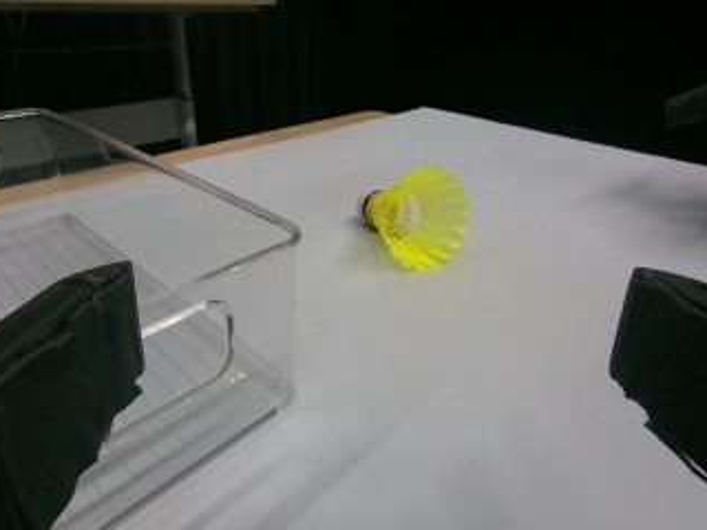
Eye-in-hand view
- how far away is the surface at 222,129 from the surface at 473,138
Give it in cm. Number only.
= 107.8
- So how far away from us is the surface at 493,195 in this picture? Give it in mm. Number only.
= 424
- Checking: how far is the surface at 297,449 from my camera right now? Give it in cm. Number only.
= 18.1
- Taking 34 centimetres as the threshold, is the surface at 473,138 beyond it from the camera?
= Yes
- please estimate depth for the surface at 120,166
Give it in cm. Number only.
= 25.8
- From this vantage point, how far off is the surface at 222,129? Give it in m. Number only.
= 1.471
